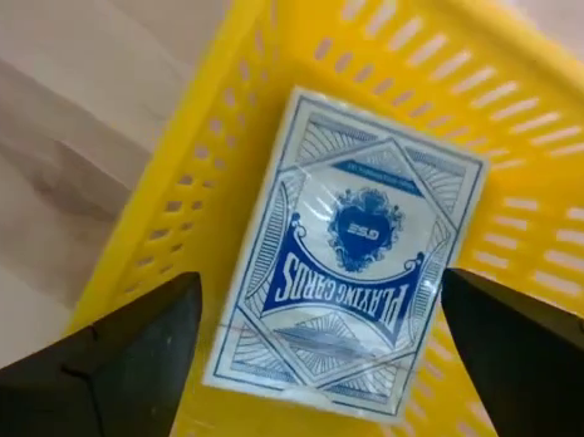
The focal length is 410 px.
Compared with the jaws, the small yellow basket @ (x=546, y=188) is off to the right.
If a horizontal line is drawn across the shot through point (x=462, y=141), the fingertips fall below it.
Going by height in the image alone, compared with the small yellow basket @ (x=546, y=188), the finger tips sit lower.
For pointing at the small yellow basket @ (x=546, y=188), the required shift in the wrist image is up.
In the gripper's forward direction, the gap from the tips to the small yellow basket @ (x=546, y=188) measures 2.6 centimetres.
